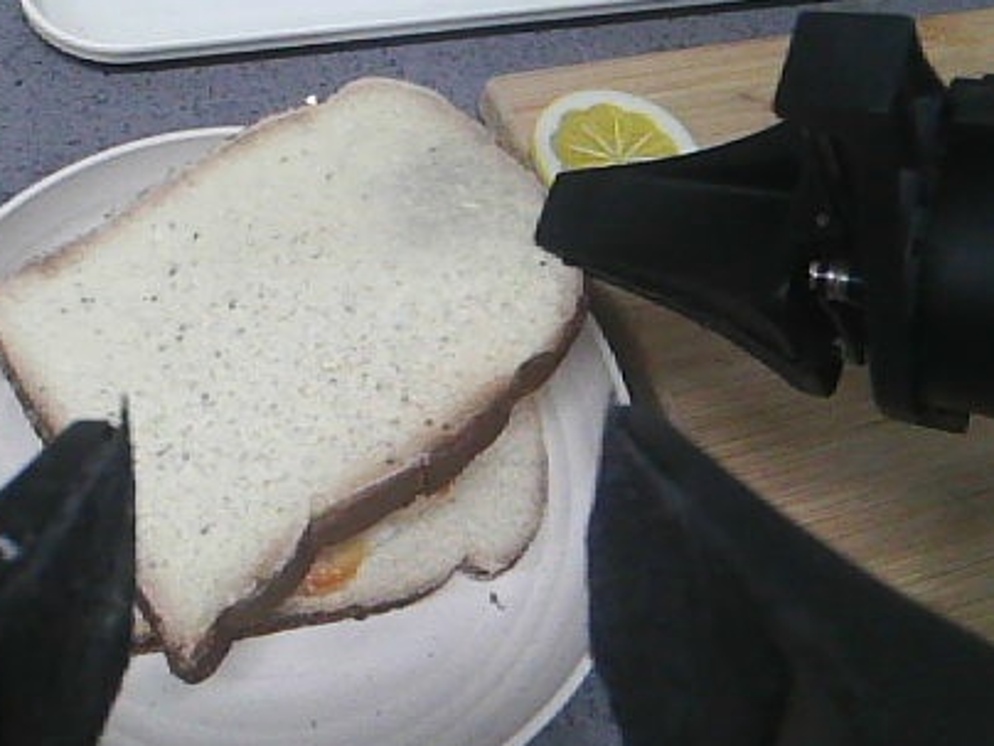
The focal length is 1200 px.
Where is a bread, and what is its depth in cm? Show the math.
Position in the image: (321, 313)
Edges: (199, 166), (402, 504)
Size in the image = √((402 - 199)² + (504 - 166)²) = 394 px
True size ≈ 10.2 cm
Distance from the camera = focal length · true size / size in the image = 1200 · 10.2 / 394 = 31.1 cm
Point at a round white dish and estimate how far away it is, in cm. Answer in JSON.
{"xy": [343, 725], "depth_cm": 29.2}
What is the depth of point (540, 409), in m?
0.34
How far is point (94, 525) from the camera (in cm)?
10.0
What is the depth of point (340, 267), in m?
0.30
